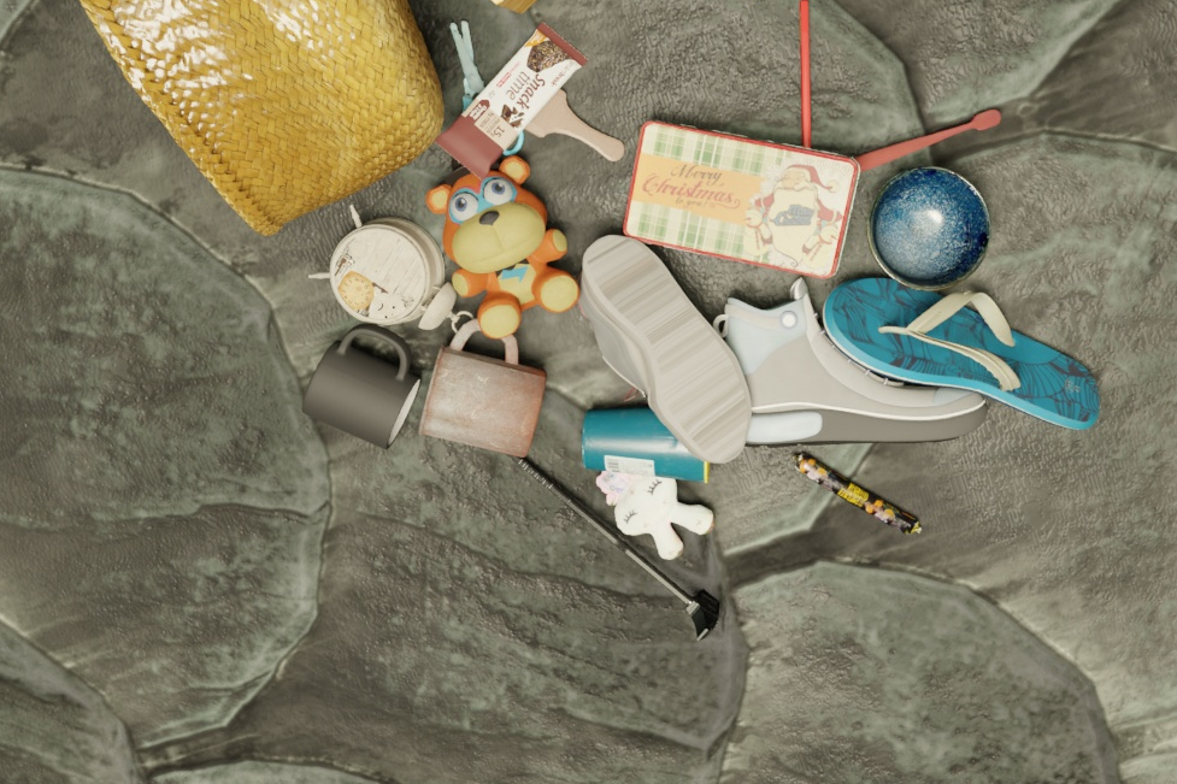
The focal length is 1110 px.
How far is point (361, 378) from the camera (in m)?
1.02
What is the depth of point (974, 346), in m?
1.00
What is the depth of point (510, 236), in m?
0.98
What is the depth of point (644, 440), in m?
1.04
